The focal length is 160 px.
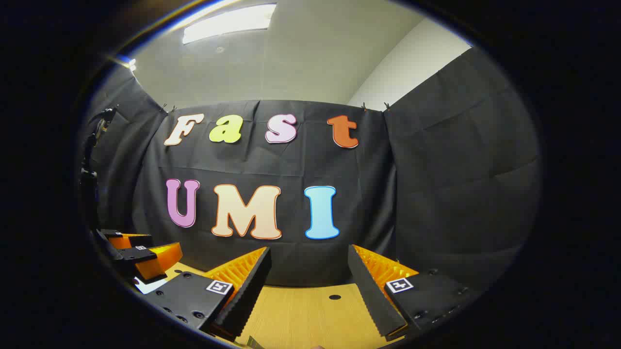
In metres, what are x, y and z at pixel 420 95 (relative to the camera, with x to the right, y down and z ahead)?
(0.692, -0.601, 0.655)

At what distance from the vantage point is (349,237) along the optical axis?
2.392 feet

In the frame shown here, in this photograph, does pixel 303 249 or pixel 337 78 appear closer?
pixel 303 249

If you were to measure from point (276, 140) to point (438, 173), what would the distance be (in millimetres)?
914

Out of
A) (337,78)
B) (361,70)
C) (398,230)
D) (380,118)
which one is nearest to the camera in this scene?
(398,230)

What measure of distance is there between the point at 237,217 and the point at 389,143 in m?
1.08

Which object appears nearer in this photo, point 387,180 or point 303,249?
point 303,249

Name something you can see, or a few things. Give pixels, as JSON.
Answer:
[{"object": "table", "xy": [301, 315]}]

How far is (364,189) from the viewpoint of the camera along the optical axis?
826mm

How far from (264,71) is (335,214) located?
2.26m

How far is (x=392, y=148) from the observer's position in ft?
3.10

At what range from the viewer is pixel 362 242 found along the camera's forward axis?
742 millimetres

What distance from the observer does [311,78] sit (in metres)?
1.84

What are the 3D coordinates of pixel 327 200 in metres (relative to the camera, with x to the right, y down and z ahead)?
(0.082, 0.125, 0.781)

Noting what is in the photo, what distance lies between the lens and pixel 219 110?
902 mm

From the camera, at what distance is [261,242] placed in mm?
670

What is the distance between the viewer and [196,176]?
0.71 m

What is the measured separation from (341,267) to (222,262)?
2.063 ft
